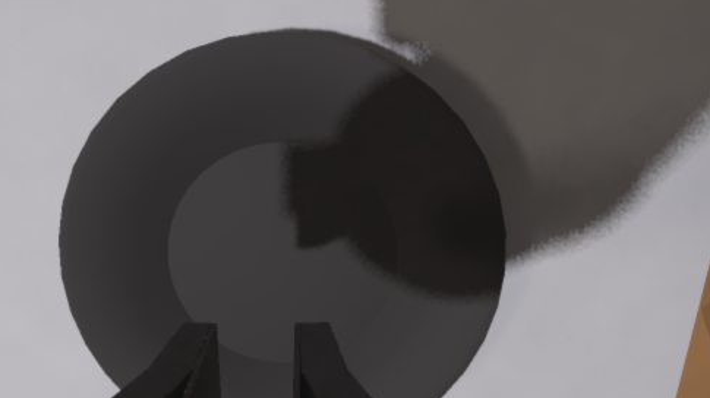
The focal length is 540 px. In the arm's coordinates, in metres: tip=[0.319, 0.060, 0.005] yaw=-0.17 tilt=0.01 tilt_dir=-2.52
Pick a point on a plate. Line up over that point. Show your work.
Plate: pixel (284, 227)
Going straight down, the gripper lands at: (277, 247)
Error right in the picture ≈ 0.003 m
Error up in the picture ≈ 0.008 m
Picture right, in the arm's axes = (cos(yaw), sin(yaw)) = (cos(-0.17), sin(-0.17)) = (0.986, -0.169)
Picture up, in the arm's axes = (-sin(yaw), cos(yaw)) = (0.169, 0.986)
Move = error right × picture right + error up × picture up = 0.003 × (0.986, -0.169) + 0.008 × (0.169, 0.986) = (0.004, 0.007) m
Goal = tip + move = (0.319, 0.060) + (0.004, 0.007) = (0.323, 0.067) m
Distance to move = √(0.004² + 0.007²) = 0.008 m
Lined up to begin with (within 0.02 m)? 0.008 < 0.02, so yes
